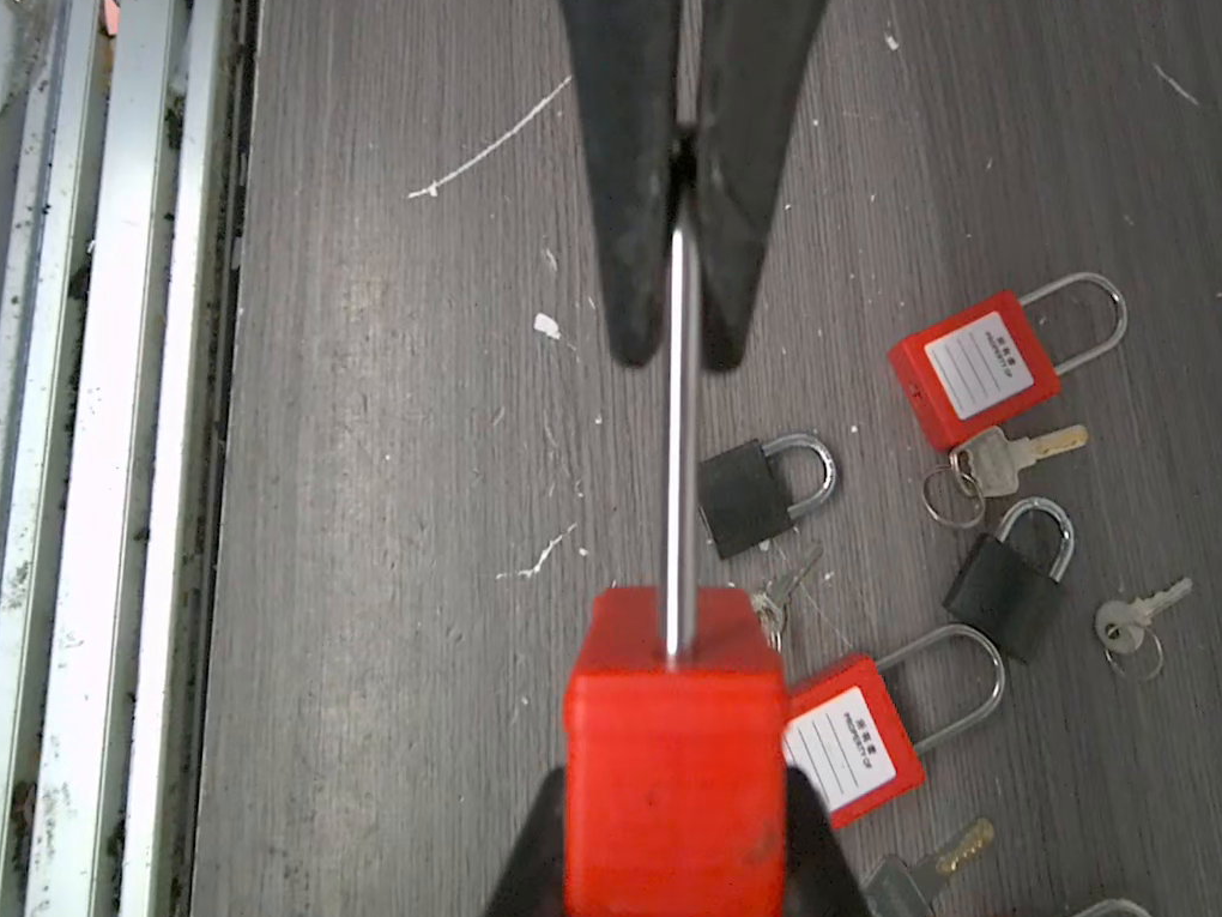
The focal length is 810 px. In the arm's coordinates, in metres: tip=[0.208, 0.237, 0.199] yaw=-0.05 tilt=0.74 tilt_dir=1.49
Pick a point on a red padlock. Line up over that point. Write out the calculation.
Red padlock: at (977, 372)
Spot straight below the gripper: (663, 805)
Error right in the image ≈ 0.114 m
Error up in the image ≈ 0.089 m
Image right, in the arm's axes = (cos(yaw), sin(yaw)) = (cos(-0.05), sin(-0.05)) = (0.999, -0.050)
Image up, in the arm's axes = (-sin(yaw), cos(yaw)) = (0.050, 0.999)
Move = error right * image right + error up * image up = 0.114 * (0.999, -0.050) + 0.089 * (0.050, 0.999) = (0.118, 0.083) m
New position = tip + move = (0.208, 0.237) + (0.118, 0.083) = (0.326, 0.320) m
Length of the move = sqrt(0.118^2 + 0.083^2) = 0.144 m
Lined up already (within 0.02 m)? 0.144 >= 0.02, so no
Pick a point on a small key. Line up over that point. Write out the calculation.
Small key: at (905, 886)
Spot straight below the gripper: (663, 805)
Error right in the image ≈ 0.082 m
Error up in the image ≈ -0.066 m
Image right, in the arm's axes = (cos(yaw), sin(yaw)) = (cos(-0.05), sin(-0.05)) = (0.999, -0.050)
Image up, in the arm's axes = (-sin(yaw), cos(yaw)) = (0.050, 0.999)
Move = error right * image right + error up * image up = 0.082 * (0.999, -0.050) + (-0.066) * (0.050, 0.999) = (0.079, -0.070) m
New position = tip + move = (0.208, 0.237) + (0.079, -0.070) = (0.287, 0.167) m
Length of the move = sqrt(0.079^2 + (-0.070)^2) = 0.106 m
Lined up already (within 0.02 m)? 0.106 >= 0.02, so no
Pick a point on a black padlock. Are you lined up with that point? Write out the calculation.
Black padlock: at (1008, 596)
Spot straight below the gripper: (663, 805)
Error right in the image ≈ 0.121 m
Error up in the image ≈ 0.018 m
Image right, in the arm's axes = (cos(yaw), sin(yaw)) = (cos(-0.05), sin(-0.05)) = (0.999, -0.050)
Image up, in the arm's axes = (-sin(yaw), cos(yaw)) = (0.050, 0.999)
Move = error right * image right + error up * image up = 0.121 * (0.999, -0.050) + 0.018 * (0.050, 0.999) = (0.122, 0.012) m
New position = tip + move = (0.208, 0.237) + (0.122, 0.012) = (0.330, 0.249) m
Length of the move = sqrt(0.122^2 + 0.012^2) = 0.123 m
Lined up (within 0.02 m)? 0.123 >= 0.02, so no
